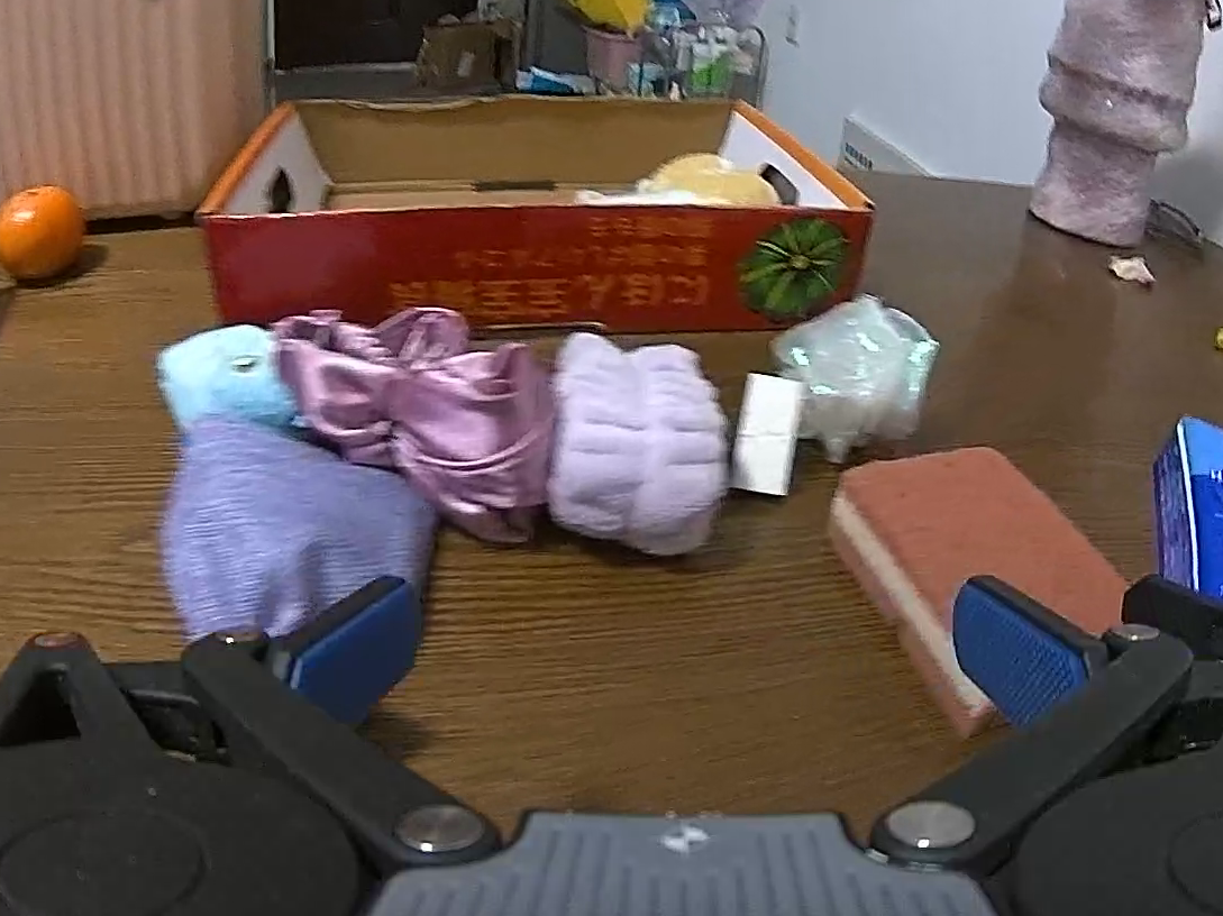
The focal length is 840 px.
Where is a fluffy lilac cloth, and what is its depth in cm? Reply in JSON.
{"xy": [639, 475], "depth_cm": 26.0}
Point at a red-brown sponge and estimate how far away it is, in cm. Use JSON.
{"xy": [914, 525], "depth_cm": 26.3}
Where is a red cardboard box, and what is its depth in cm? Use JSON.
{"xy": [365, 211], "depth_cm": 34.4}
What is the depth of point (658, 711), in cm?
22.8
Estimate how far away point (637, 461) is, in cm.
26.1
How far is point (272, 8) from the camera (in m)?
3.927
